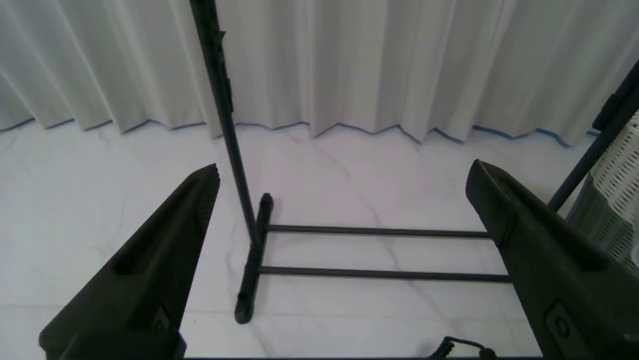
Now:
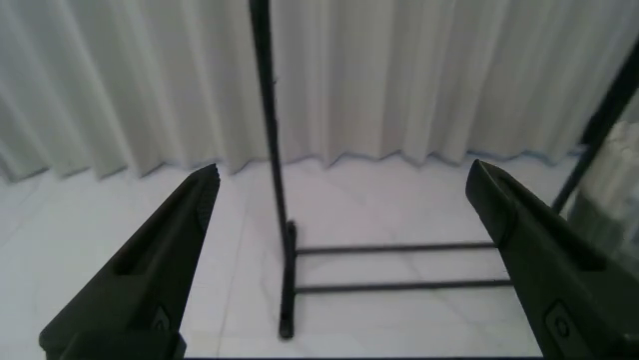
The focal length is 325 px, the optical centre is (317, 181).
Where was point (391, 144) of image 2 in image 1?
[389, 117]
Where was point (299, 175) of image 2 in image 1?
[283, 144]
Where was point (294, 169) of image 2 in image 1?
[279, 137]
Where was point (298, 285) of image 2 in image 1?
[263, 264]
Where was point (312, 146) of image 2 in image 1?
[300, 113]
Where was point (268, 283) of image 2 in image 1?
[233, 259]
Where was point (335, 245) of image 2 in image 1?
[312, 223]
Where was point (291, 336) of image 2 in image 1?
[248, 318]
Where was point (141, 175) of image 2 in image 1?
[122, 132]
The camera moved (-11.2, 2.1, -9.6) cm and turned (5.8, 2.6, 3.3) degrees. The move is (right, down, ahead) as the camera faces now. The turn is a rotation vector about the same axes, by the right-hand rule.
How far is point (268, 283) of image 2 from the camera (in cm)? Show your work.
Match in image 1: (233, 259)
Lens distortion: small
Without the rotation = (233, 259) rotated by (-5.8, -2.6, -3.3) degrees = (220, 301)
Shift in x = 220 − 268 = -48 px
Pixels from centre = 220 − 317 = -97 px
Depth = (focal length × move right − pixels from centre × move ahead) ÷ shift = (325 × (-11.2) − (-97) × (-9.6)) ÷ (-48) = (-3640 − 931.2) ÷ (-48) = -4571.2 ÷ (-48) = 95.2 cm
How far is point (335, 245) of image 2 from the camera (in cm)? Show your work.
Match in image 1: (312, 223)
Lens distortion: small
Without the rotation = (312, 223) rotated by (-5.8, -2.6, -3.3) degrees = (300, 258)
Shift in x = 300 − 335 = -35 px
Pixels from centre = 300 − 317 = -17 px
Depth = (focal length × move right − pixels from centre × move ahead) ÷ shift = (325 × (-11.2) − (-17) × (-9.6)) ÷ (-35) = (-3640 − 163.2) ÷ (-35) = -3803.2 ÷ (-35) = 108.7 cm
